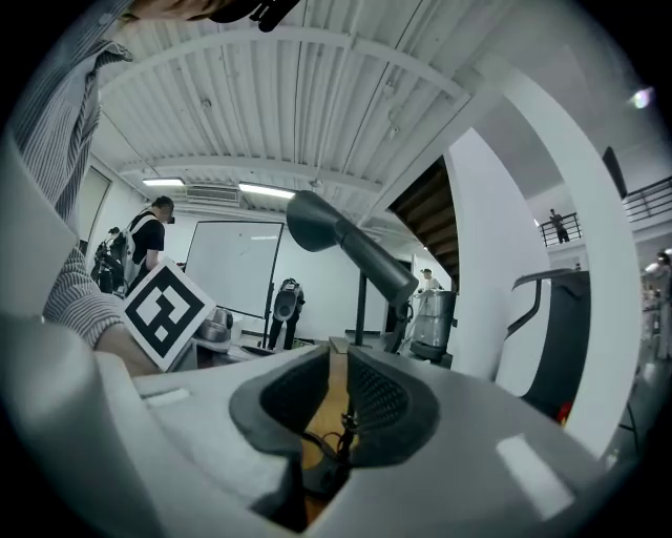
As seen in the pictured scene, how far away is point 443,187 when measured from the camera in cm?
185.4

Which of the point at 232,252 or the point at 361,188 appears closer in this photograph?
the point at 232,252

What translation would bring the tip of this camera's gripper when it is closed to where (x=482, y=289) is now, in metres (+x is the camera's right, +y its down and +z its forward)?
(1.131, 0.116, 0.865)

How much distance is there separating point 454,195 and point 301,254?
10.303 ft

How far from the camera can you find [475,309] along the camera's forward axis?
94.1cm

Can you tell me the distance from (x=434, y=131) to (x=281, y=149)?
1.948 meters

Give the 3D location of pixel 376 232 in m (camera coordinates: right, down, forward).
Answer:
(0.907, -0.807, 3.563)

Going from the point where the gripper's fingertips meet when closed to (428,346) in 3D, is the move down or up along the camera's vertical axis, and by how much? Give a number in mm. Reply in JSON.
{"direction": "down", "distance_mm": 1177}

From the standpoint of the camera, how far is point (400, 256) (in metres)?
4.236

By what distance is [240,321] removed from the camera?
287.0 cm

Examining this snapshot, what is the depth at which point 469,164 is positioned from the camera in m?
1.180

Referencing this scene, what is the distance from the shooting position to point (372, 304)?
3.959 metres

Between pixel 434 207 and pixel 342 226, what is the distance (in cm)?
268.8

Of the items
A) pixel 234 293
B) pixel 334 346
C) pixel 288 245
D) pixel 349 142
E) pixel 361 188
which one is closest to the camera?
pixel 234 293

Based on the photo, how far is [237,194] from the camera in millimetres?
2738

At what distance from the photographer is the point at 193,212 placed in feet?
10.212

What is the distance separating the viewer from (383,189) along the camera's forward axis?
226.9 cm

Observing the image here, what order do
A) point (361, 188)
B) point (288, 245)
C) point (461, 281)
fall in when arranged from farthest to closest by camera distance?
point (288, 245), point (361, 188), point (461, 281)

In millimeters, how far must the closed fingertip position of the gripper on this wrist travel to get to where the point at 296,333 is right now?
3740

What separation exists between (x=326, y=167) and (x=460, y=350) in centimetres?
273.8

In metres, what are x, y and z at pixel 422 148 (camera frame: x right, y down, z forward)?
(0.932, -1.298, 1.370)

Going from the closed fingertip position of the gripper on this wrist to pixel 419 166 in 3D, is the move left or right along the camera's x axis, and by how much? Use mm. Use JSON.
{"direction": "right", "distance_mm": 1009}

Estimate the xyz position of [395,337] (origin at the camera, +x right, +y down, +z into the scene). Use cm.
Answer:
(44.7, 53.9, 112.4)

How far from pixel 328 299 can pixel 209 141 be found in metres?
3.783

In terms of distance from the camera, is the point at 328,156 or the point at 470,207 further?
the point at 328,156

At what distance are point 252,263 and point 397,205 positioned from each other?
8.238 feet

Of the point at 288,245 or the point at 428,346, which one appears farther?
the point at 288,245
